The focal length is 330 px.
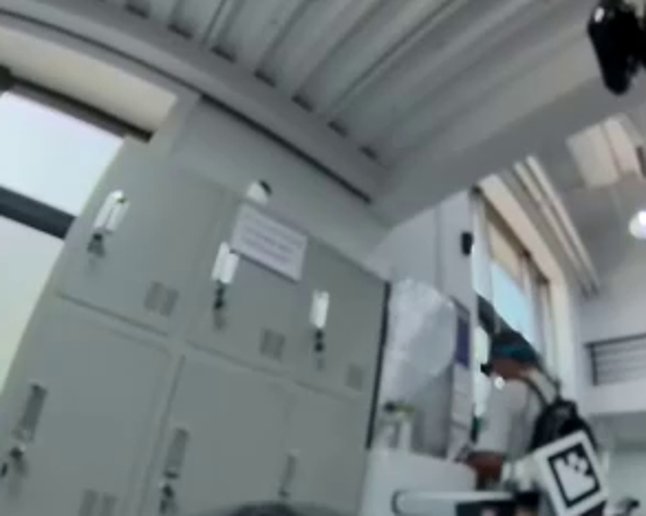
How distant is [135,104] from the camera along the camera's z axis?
58.82 inches

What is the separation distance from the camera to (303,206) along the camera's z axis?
1712 mm

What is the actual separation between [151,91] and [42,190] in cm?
67.9

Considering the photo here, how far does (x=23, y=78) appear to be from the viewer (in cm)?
129.0

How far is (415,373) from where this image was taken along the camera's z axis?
3.803ft

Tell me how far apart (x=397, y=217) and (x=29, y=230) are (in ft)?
6.347

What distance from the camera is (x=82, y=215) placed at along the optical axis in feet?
2.011

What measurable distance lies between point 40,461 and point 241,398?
0.436m

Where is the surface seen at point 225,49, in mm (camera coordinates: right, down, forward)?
(-441, -1078, 1589)

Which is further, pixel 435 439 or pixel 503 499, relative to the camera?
pixel 435 439

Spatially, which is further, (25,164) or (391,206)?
(391,206)

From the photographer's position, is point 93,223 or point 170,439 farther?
point 93,223

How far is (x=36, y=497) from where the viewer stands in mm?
342

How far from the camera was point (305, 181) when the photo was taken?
1798mm

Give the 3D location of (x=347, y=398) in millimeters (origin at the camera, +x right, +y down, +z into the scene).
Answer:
(77, 382, 869)

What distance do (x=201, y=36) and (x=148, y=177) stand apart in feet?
3.937

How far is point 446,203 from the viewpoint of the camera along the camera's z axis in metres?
2.834

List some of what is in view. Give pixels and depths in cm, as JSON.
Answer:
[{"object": "lockers", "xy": [190, 373], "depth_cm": 62.6}]
